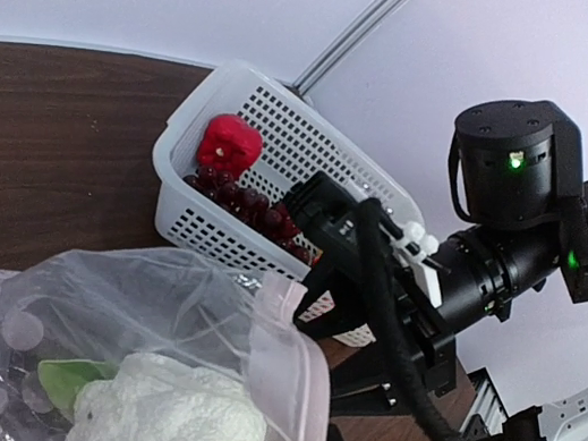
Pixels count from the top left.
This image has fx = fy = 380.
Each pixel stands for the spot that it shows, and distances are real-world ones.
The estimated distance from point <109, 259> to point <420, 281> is 24.8cm.
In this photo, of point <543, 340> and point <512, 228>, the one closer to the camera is point <512, 228>.
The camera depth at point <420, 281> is 19.1cm.
